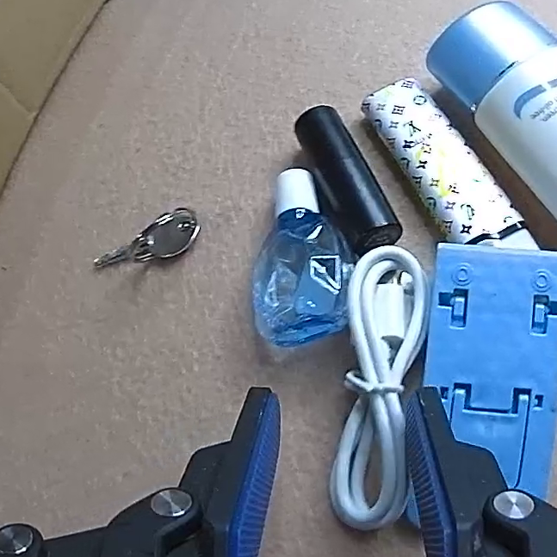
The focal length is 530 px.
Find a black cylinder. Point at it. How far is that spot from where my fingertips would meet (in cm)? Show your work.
Where the fingertips would meet: pixel (346, 412), depth: about 12.9 cm
Black cylinder: pixel (349, 194), depth: about 16.0 cm
Forward = object depth - fingertip depth = 16.0 - 12.9 = 3.1 cm
Right of the fingertips: about 0.1 cm
Down from the fingertips: about -5.8 cm
Total distance = sqrt(forward^2 + right^2 + down^2) = sqrt(3.1^2 + 0.1^2 + (-5.8)^2) = 6.6 cm
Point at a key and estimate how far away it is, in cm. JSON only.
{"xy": [168, 237], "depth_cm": 17.8}
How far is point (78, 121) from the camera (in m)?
0.217
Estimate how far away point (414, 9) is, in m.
0.208
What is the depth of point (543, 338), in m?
0.131
